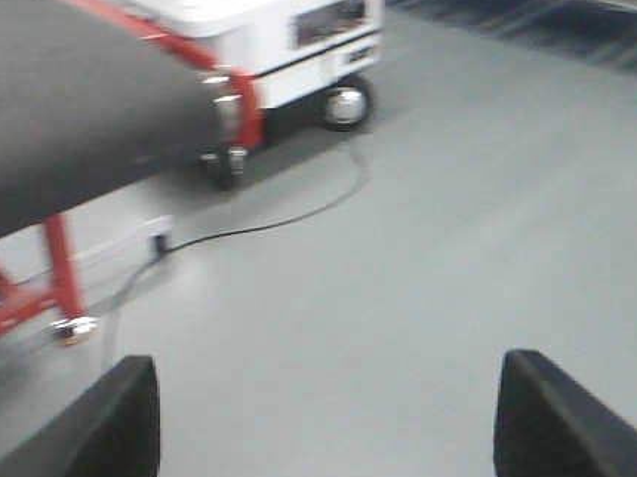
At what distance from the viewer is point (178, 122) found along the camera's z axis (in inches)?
30.15

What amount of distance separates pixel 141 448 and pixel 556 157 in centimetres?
227.6

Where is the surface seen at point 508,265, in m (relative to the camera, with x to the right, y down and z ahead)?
(0.463, 0.067, 1.773)

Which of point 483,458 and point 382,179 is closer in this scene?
point 483,458

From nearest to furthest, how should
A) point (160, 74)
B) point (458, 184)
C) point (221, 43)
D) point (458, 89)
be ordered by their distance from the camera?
1. point (160, 74)
2. point (221, 43)
3. point (458, 184)
4. point (458, 89)

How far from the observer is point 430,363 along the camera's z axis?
1.501 metres

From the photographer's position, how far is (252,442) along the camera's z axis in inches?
52.84

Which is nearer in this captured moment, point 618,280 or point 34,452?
point 34,452

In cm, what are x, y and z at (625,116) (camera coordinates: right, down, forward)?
(104.8, -41.8, 247.5)

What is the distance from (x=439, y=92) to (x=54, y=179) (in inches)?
84.45

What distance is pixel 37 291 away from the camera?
60.42 inches

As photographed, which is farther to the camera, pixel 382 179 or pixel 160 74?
pixel 382 179

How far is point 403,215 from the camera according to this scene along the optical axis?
1.955 m

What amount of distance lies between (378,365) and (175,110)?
87.7 centimetres

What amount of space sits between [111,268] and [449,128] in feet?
3.958

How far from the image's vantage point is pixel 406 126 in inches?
94.60

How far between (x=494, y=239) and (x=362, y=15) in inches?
32.10

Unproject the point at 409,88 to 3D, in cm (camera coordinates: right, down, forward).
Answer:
(33.4, -55.2, 266.1)

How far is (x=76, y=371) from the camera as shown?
1480 millimetres

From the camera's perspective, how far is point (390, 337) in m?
1.565

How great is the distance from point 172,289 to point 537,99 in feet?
5.087

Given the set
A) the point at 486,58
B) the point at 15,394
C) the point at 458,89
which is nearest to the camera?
the point at 15,394

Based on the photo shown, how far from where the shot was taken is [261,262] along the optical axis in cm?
178.2
